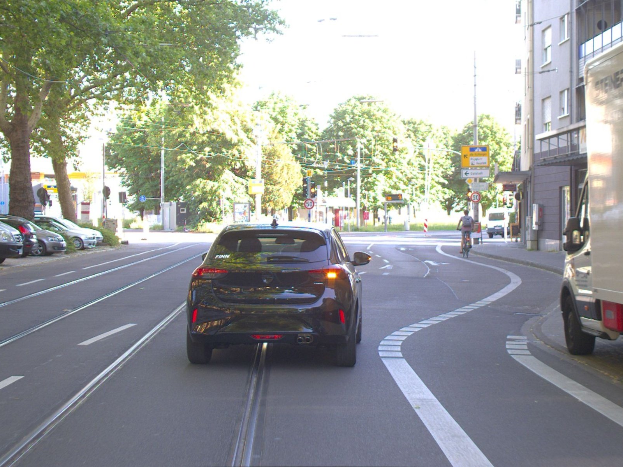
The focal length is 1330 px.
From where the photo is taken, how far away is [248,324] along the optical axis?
41.0 ft

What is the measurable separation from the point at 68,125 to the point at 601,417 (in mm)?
57722

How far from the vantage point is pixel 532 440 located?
30.1ft

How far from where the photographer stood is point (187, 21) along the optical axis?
2450 inches

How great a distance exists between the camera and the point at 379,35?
55592mm

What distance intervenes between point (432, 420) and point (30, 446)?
3.06 m

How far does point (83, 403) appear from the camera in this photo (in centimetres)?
1072

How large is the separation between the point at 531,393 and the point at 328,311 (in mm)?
2041

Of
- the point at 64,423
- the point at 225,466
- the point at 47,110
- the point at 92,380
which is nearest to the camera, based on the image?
the point at 225,466

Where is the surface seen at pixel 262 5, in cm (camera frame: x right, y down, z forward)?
(-219, -1007, 5921)

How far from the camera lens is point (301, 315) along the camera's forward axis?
12.4m

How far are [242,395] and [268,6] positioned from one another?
49.5 meters

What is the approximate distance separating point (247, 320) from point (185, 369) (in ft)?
3.46

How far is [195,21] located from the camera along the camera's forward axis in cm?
6259

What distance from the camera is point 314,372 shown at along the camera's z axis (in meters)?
12.9

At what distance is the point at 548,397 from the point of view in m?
11.5

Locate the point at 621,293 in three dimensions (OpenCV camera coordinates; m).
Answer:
(2.94, 0.57, 12.68)

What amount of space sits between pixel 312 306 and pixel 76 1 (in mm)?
28692

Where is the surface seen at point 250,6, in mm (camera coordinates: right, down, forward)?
(-2684, -10019, 59237)

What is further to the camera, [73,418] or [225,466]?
[73,418]

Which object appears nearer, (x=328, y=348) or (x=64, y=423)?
(x=64, y=423)

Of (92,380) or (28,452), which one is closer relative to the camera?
(28,452)

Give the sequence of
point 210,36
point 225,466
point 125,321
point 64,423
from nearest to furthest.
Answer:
point 225,466, point 64,423, point 125,321, point 210,36
